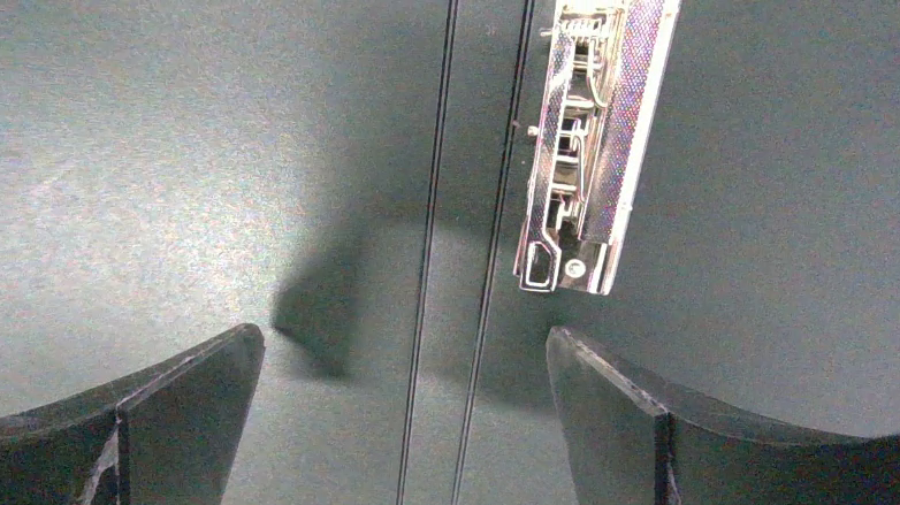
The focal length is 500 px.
The side of the gripper that the metal clip at pixel (x=609, y=35) is on is the right.
